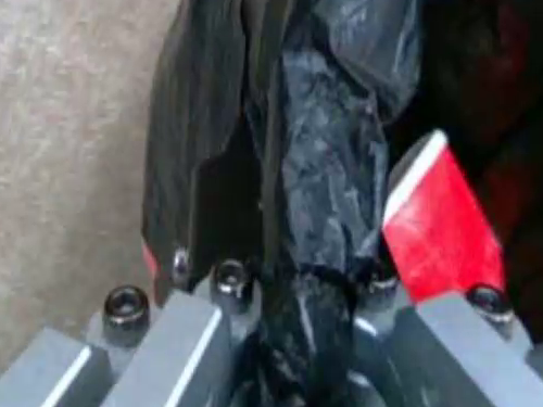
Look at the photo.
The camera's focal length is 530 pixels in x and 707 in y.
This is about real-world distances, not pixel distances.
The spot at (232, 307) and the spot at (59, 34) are 29.8 cm apart.
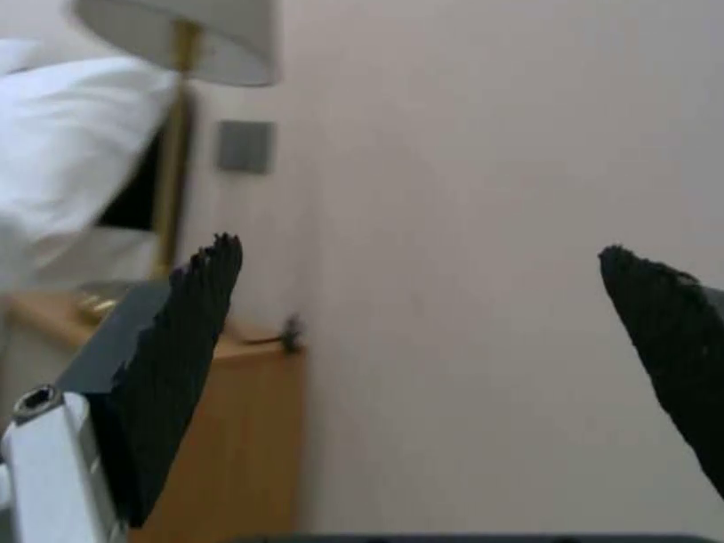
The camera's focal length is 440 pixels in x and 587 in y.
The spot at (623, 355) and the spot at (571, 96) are 30.8 cm apart.
